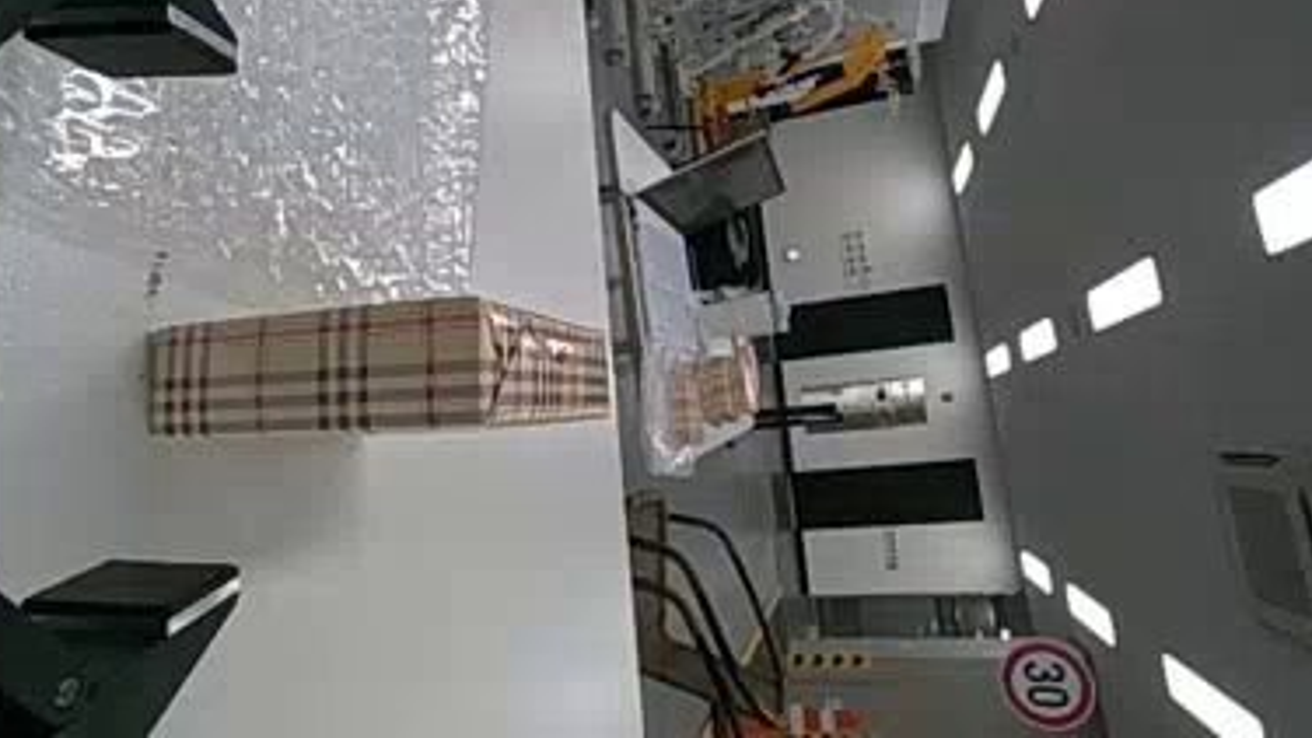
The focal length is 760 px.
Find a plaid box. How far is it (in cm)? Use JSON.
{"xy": [344, 369], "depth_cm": 19.0}
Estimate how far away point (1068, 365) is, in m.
4.801
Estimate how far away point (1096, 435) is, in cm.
454.1
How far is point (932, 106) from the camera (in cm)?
631.3
